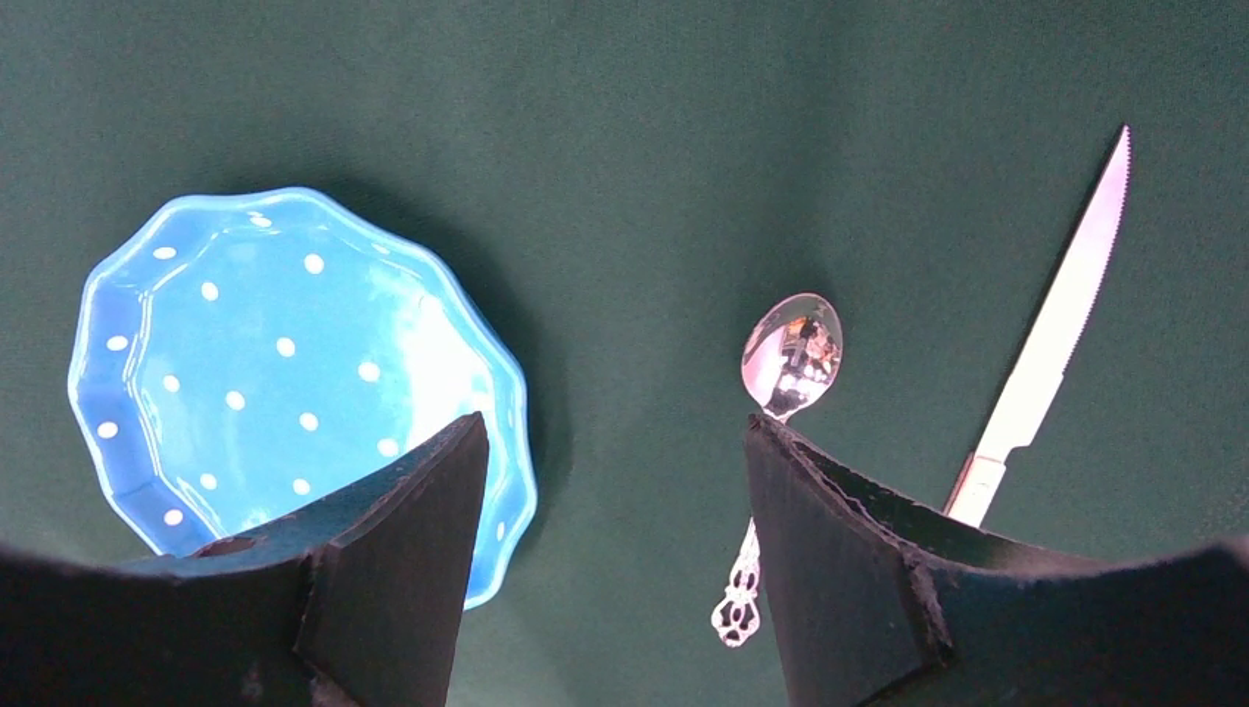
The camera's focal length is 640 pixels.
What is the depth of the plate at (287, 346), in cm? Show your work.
True span ~ 18.6 cm
Edges: (76, 342), (527, 423)
Span in pixels = sqrt((527 - 76)**2 + (423 - 342)**2) = 458 px
Distance from the camera = focal length * true span / span in pixels = 640 * 18.6 / 458 = 26.0 cm
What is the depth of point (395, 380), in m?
0.256
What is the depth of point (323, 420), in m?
0.266
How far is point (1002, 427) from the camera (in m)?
0.238
